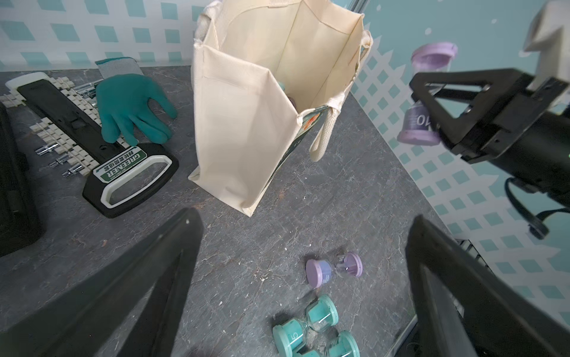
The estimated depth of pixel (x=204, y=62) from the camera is 17.1 centimetres.
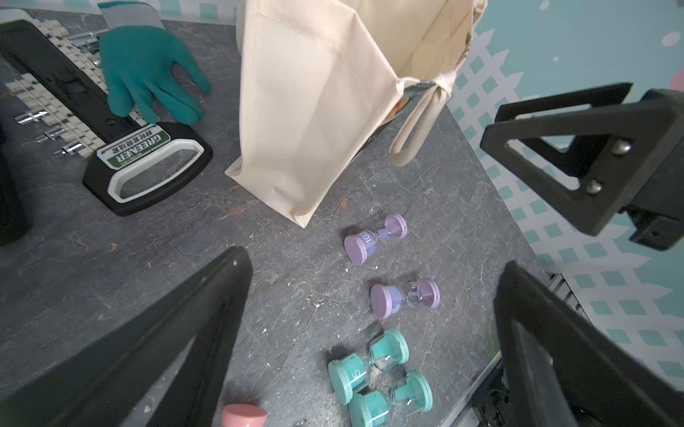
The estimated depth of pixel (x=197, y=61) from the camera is 38.7 centimetres.
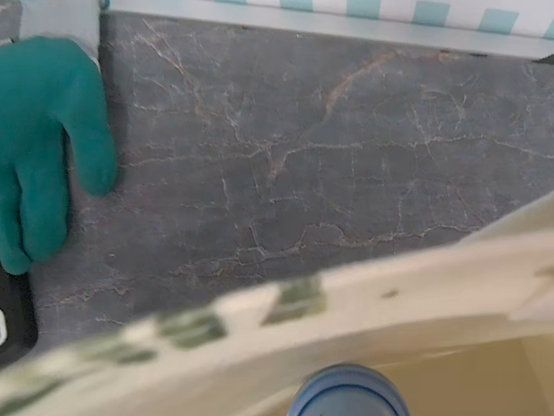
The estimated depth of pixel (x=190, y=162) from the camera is 33.8 centimetres.
